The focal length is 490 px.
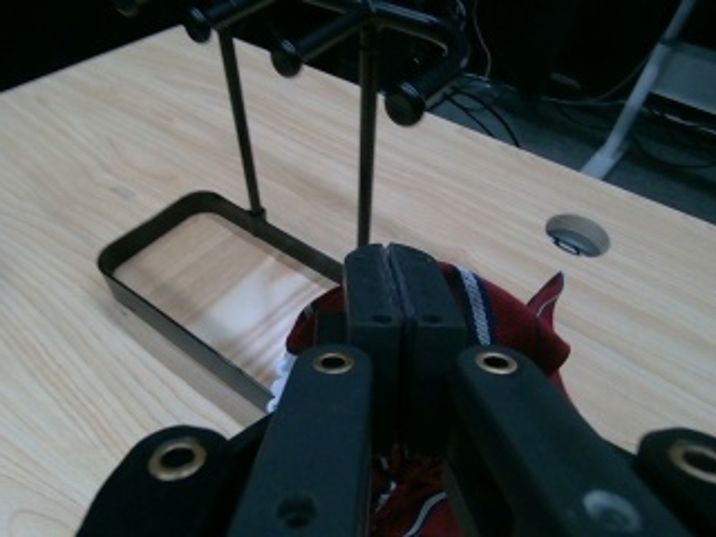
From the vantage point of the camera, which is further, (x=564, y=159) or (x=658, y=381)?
(x=564, y=159)

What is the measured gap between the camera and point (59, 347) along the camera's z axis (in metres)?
0.29

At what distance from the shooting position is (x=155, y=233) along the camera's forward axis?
1.115ft

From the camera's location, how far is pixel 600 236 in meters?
0.39

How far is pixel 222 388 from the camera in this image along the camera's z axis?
0.921 feet

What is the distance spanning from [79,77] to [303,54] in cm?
48.3

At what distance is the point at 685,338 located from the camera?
0.33 meters

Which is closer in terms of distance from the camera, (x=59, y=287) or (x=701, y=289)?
(x=59, y=287)

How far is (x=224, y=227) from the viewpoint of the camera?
358mm

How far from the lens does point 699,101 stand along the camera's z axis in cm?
136.6

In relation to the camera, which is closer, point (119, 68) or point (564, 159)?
point (119, 68)

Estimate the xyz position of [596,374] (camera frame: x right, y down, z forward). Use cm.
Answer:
(14.7, 6.6, 30.2)

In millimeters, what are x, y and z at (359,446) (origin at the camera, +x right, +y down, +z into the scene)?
(0, 21, 57)

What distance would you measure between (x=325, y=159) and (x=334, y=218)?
7.8cm

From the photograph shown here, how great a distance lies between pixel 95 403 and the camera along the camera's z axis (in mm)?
270

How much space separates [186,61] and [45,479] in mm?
471

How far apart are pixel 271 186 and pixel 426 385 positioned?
0.35 meters
